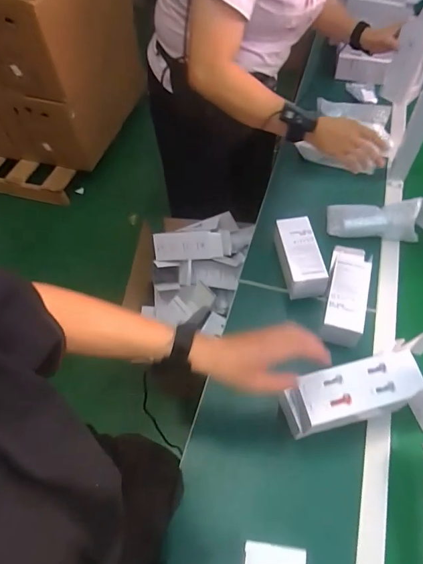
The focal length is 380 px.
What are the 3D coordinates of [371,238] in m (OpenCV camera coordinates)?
(0.377, -0.102, 0.865)

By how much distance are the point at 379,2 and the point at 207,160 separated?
72.8 cm

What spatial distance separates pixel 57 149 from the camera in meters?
1.889

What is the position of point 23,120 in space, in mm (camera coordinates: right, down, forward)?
(-834, -722, 1824)

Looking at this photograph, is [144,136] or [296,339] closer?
[296,339]

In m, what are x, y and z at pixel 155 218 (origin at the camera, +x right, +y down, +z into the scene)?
(-0.252, -0.296, 1.842)

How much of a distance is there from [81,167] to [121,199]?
0.771ft

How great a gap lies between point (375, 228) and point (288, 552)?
664 millimetres

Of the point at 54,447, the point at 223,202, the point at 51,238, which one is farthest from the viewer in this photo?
the point at 51,238

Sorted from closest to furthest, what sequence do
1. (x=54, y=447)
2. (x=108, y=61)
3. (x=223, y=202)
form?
(x=54, y=447)
(x=223, y=202)
(x=108, y=61)

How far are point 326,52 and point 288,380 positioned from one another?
1.288 meters

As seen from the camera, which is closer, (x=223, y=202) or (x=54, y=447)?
(x=54, y=447)

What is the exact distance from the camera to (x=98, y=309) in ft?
1.479

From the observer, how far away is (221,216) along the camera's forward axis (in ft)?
3.725

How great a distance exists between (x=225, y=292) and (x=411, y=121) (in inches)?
25.63

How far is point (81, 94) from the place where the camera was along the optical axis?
176.5 centimetres

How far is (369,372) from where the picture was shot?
21.86 inches

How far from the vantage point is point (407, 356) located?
56.4 centimetres

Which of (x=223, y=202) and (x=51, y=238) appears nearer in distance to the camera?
(x=223, y=202)

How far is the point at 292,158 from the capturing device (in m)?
1.039

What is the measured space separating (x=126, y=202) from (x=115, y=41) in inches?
26.29

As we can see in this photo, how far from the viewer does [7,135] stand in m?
1.921

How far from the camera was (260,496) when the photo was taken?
707 mm
